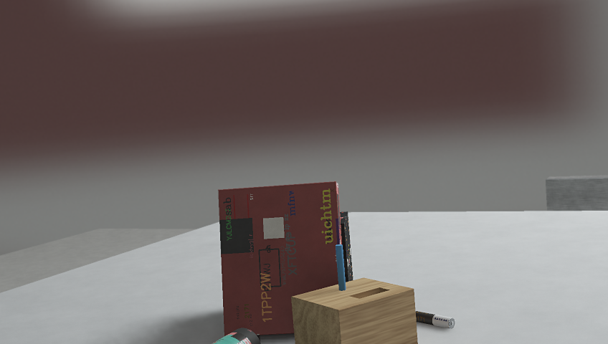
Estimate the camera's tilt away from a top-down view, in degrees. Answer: 85
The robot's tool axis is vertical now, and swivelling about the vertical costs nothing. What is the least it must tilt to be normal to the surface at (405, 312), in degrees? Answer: 90
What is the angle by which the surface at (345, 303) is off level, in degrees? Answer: 0
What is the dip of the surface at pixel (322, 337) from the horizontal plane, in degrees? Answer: 90
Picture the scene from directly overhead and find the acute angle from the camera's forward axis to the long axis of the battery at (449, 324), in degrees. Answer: 42
